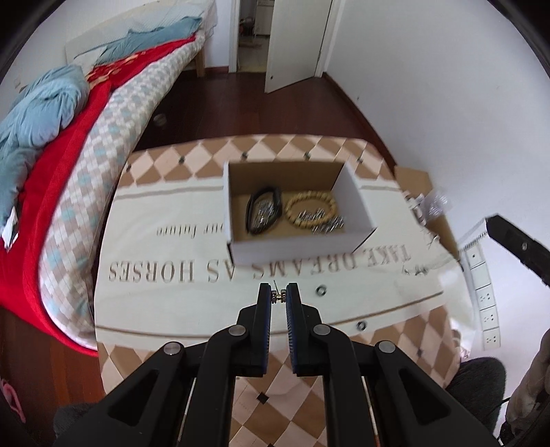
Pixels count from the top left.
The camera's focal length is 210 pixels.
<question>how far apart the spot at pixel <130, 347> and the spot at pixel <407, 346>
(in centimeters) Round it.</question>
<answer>40</answer>
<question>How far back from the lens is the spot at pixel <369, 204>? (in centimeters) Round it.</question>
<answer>36</answer>
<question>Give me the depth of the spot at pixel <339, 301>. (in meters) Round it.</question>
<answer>0.27</answer>
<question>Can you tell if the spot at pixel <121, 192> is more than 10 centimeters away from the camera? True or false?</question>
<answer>True.</answer>
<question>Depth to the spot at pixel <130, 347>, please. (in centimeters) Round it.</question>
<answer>20</answer>
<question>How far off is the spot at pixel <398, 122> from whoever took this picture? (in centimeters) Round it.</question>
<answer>95</answer>
